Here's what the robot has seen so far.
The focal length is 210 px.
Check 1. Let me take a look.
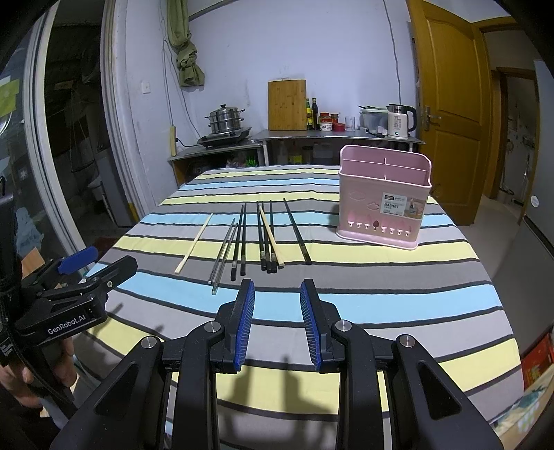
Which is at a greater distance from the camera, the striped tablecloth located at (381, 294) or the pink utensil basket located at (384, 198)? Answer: My answer is the pink utensil basket.
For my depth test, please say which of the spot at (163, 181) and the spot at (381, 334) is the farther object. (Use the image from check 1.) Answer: It's the spot at (163, 181).
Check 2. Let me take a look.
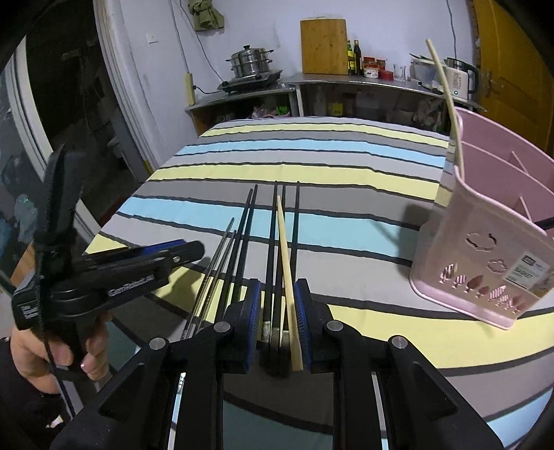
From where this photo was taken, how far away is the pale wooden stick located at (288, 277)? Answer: Depth: 0.181m.
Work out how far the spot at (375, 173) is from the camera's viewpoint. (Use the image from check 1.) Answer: About 0.310m.
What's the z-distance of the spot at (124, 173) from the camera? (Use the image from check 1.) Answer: Approximately 1.184m.
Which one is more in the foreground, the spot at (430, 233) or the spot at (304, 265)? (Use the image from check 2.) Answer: The spot at (430, 233), by the look of it.
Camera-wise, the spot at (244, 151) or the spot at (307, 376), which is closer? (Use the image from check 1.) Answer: The closer one is the spot at (307, 376).
